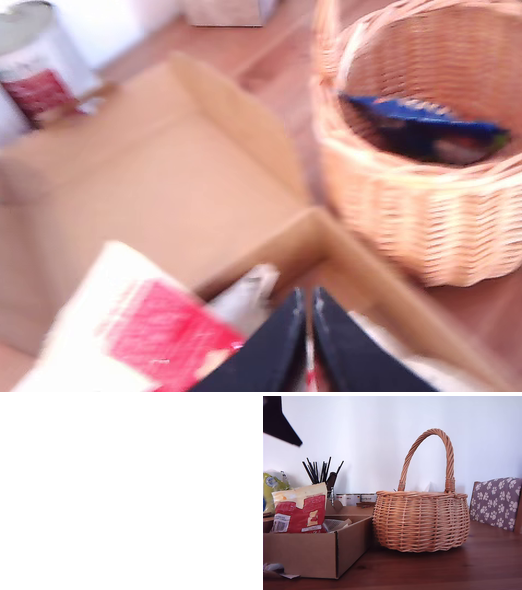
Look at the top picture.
1. Give me the range from the camera to the red-and-cream bag at 142,344. A rough figure will do.
11 in
2. what is distance of the surface at 463,246 to the camera
A rough figure will do.
12 in
3. is the surface at 408,170 behind the surface at 301,310 depth-wise
Reply YES or NO.
YES
4. Can you tell how far the surface at 184,341 is from the camera? A rough figure will do.
11 in
5. How far from the red-and-cream bag at 142,344 is the surface at 372,289? A rough figure will do.
6 in
6. How far is the surface at 372,289 from where the picture was taken? A rough figure will do.
14 in
